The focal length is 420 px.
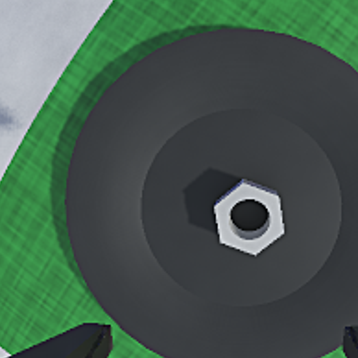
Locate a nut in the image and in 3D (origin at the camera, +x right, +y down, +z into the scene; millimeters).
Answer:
(246, 237), at (41, 35, 250)

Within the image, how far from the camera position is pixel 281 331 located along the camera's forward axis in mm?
262

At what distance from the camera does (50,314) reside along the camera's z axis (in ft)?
0.98

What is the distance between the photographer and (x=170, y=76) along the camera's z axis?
0.25m

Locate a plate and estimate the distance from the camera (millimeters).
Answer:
(198,154), 264 millimeters

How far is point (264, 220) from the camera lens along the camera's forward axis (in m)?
0.26
